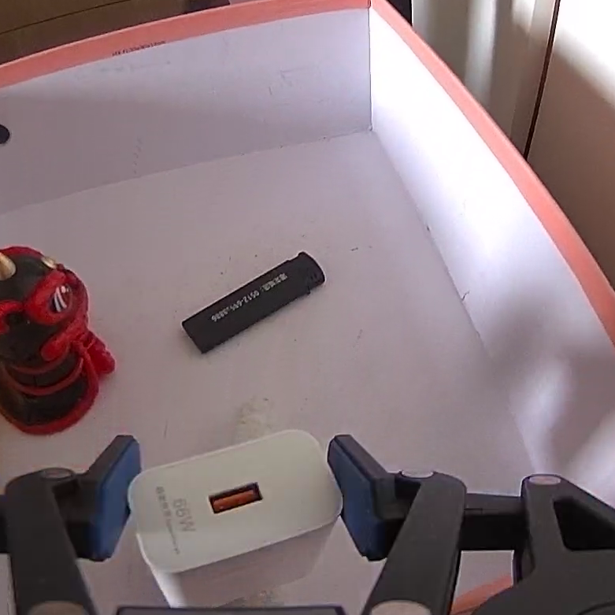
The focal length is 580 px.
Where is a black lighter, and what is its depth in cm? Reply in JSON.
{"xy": [255, 301], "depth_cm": 30.9}
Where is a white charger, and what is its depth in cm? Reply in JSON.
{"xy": [232, 514], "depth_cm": 11.6}
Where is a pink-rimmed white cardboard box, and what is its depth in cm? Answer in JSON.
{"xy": [473, 167], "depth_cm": 24.2}
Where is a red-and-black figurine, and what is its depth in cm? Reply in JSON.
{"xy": [36, 341], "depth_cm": 25.4}
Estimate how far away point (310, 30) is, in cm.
32.8
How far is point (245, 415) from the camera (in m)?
0.28
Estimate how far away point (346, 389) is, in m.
0.28
